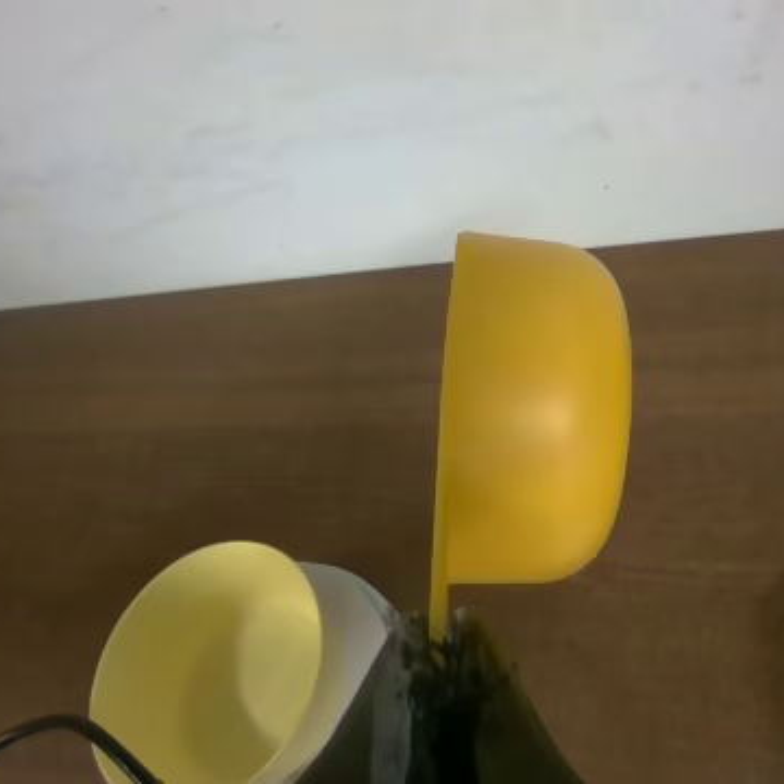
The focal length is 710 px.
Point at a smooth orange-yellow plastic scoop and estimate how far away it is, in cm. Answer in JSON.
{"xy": [536, 356], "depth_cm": 10.0}
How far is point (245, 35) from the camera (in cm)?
43.1
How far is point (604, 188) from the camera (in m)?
0.48
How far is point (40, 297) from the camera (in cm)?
69.7
